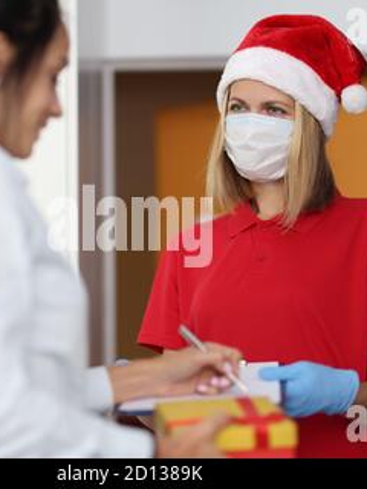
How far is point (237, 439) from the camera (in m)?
1.986
